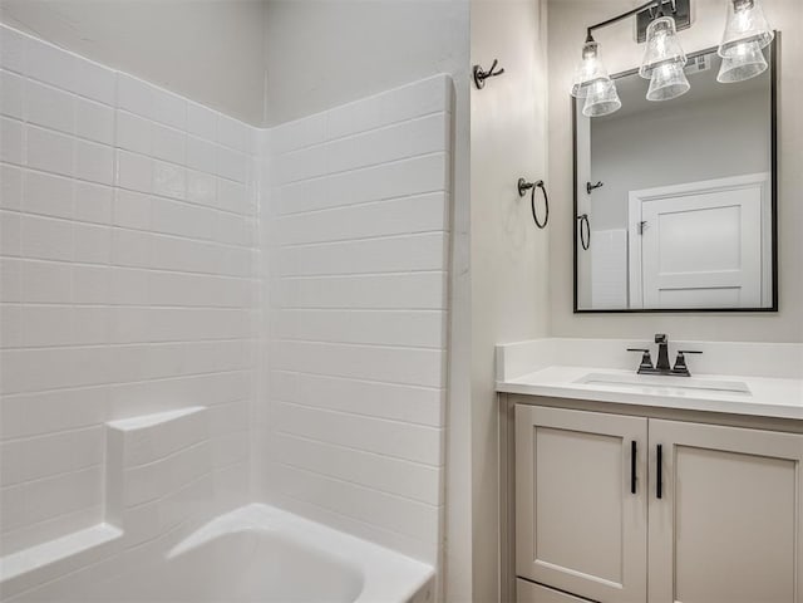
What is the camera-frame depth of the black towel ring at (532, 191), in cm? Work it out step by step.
Opposite edges: (525, 179), (540, 228)
Real size across the line of sight ≈ 19.8 cm
Size in the image = √((540 - 525)² + (228 - 179)²) = 51 px
Focal length ≈ 470 px
Depth = focal length × real size / size in the image = 470 × 19.8 / 51 = 182.5 cm
